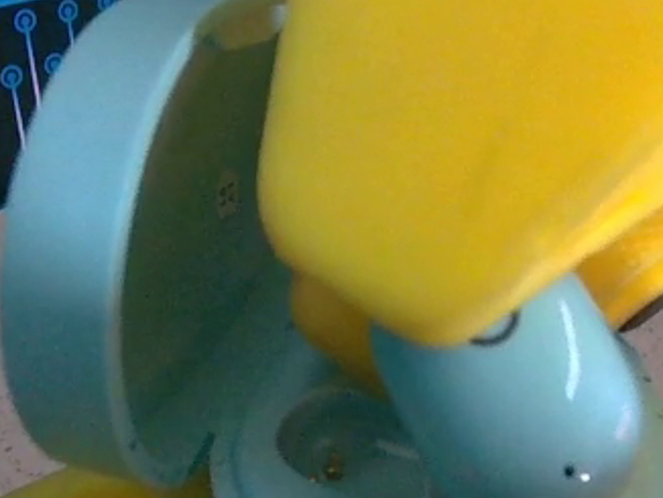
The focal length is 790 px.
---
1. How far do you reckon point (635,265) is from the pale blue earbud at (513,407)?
around 2.8 centimetres
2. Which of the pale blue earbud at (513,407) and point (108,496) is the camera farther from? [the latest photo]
point (108,496)
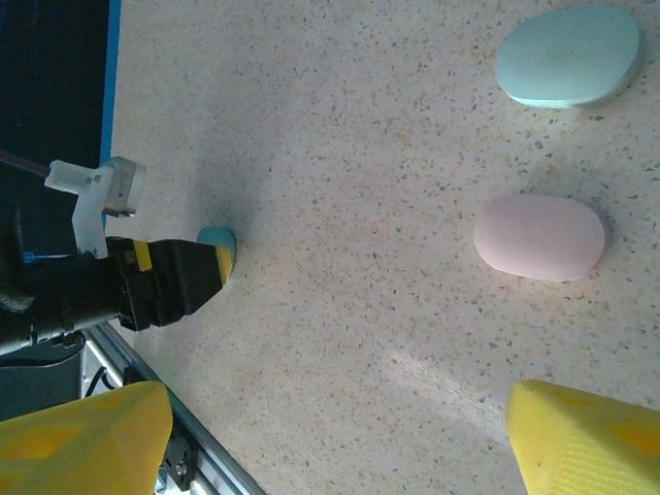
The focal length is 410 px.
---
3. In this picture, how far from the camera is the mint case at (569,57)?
around 17.9 centimetres
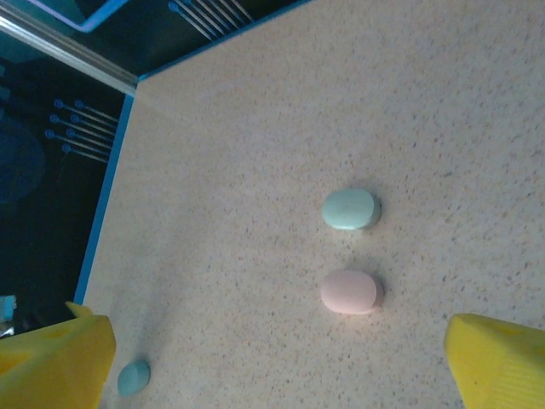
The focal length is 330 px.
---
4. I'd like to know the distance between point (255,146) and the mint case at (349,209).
around 20.5 centimetres
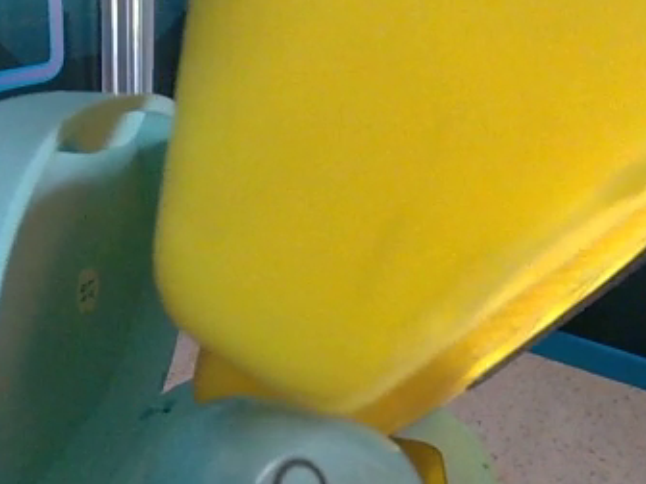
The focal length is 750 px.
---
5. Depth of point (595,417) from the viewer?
around 54.1 centimetres
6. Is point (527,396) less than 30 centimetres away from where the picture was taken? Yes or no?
no
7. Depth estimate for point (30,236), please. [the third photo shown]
around 71.3 centimetres
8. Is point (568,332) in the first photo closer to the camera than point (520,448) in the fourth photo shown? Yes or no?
yes
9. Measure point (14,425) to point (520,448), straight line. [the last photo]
around 48.3 centimetres
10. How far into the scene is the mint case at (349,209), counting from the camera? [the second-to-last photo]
around 33.8 centimetres
